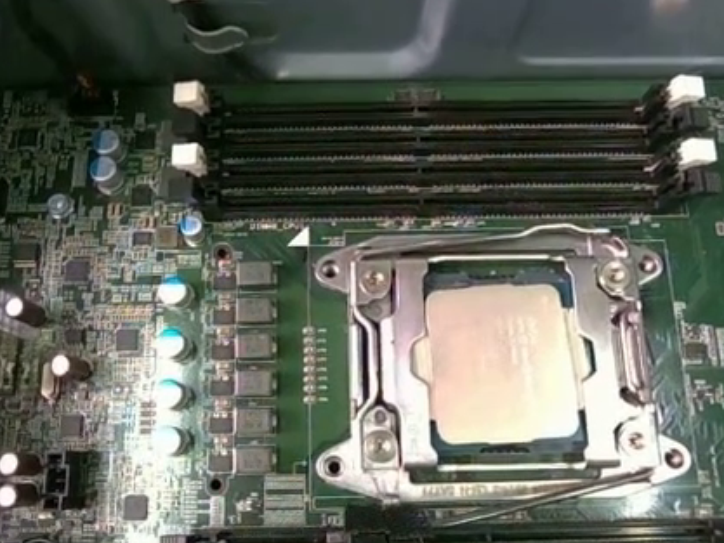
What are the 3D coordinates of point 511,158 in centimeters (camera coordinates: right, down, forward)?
(4.6, -3.5, 21.3)

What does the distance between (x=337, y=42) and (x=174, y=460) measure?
5.17 inches

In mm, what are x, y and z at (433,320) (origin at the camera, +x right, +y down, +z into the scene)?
(20, 13, 192)

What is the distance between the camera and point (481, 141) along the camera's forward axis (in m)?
0.211

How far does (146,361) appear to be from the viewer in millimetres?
194

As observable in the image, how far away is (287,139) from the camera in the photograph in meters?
0.209

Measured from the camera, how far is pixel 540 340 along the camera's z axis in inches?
7.51

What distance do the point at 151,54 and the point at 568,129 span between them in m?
0.130

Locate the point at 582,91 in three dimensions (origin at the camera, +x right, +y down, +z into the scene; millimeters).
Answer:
(70, -58, 220)

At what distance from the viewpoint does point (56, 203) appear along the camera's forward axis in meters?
0.203

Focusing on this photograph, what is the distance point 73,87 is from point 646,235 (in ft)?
0.588

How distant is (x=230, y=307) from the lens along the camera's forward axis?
19.8 centimetres

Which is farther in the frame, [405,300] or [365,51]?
[365,51]

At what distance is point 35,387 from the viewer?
0.627 ft

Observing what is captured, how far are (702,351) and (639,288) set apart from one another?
0.025 metres

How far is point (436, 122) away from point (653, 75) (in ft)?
0.239

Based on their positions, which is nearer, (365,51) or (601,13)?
(601,13)

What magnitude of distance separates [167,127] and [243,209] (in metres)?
0.039

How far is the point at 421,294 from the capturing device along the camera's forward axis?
0.194 m

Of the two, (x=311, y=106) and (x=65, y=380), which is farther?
(x=311, y=106)

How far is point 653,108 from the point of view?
211mm
